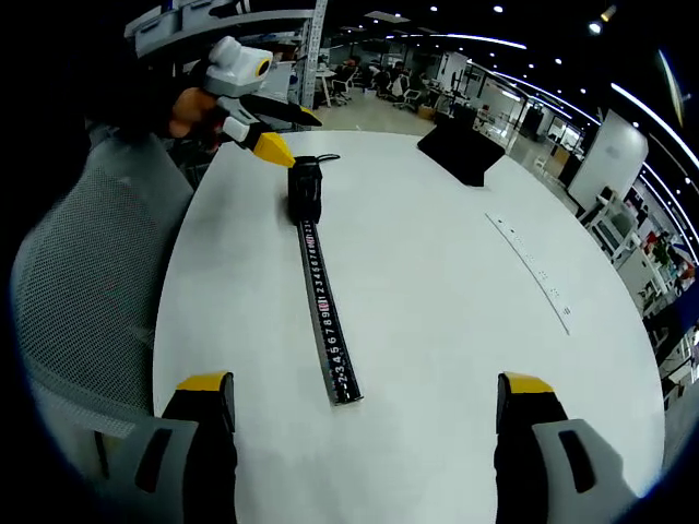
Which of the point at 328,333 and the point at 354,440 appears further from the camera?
the point at 328,333

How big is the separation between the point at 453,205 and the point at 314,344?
366mm

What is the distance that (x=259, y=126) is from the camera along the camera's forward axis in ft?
0.64

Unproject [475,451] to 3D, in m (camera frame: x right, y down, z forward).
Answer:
(0.119, 0.187, 0.158)

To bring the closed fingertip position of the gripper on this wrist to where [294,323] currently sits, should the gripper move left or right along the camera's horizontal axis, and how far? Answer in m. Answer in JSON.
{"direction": "left", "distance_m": 0.071}

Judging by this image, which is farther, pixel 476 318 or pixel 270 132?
pixel 476 318

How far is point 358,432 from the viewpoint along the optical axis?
17.0cm

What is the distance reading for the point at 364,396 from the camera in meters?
0.19

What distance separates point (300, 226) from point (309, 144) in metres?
0.34

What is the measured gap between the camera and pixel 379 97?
14.001ft

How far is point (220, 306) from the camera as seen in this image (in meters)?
0.23

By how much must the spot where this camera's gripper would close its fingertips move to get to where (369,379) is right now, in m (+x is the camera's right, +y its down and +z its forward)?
(0.007, 0.045, 0.080)

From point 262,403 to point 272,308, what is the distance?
103mm

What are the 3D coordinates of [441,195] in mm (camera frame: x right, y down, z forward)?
(170, -149, 438)

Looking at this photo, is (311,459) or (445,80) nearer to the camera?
(311,459)

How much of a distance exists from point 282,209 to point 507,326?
375 millimetres

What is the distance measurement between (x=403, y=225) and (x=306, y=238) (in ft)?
0.50

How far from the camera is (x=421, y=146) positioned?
0.59 metres

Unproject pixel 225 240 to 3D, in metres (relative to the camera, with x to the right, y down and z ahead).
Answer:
(-0.190, -0.040, 0.291)

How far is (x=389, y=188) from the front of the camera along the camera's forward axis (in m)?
0.42

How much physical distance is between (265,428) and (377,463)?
10.5 centimetres

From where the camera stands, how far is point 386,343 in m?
0.23

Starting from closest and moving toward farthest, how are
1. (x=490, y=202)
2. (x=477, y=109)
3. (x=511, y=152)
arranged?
(x=490, y=202), (x=511, y=152), (x=477, y=109)

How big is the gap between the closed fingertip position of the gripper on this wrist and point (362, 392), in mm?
88

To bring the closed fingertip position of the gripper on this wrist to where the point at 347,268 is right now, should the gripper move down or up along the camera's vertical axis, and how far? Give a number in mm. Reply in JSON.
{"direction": "up", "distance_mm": 63}

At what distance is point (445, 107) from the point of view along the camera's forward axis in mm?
3697

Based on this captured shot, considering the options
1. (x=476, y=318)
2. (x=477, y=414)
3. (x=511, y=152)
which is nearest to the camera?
(x=477, y=414)
